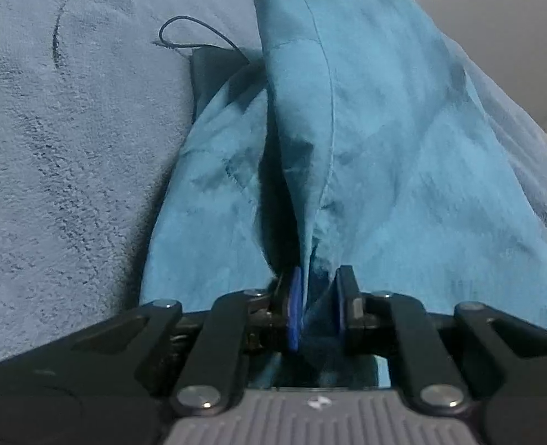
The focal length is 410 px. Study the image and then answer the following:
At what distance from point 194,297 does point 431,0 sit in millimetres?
2024

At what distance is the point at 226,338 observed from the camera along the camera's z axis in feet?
0.28

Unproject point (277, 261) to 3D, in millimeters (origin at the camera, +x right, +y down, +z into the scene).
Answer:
(1, 16, 168)

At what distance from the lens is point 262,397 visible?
0.07 meters

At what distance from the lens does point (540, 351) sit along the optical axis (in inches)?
2.80

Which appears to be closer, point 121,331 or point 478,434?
point 478,434

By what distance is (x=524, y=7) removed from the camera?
1.71 metres

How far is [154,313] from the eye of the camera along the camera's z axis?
0.09m

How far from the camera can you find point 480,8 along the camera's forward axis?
1713 mm

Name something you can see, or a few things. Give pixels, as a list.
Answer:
- teal fleece garment (364,139)
- light blue blanket (4,83)

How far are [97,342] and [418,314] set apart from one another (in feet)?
0.24

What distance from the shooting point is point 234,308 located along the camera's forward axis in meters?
0.10

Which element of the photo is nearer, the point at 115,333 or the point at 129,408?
the point at 129,408

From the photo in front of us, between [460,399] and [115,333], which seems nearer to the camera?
[460,399]

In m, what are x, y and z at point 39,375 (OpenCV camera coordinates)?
(-0.042, 0.028, 0.064)

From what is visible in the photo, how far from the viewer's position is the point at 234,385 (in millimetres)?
68

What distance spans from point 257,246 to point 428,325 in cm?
9.0

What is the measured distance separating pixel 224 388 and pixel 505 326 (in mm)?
62
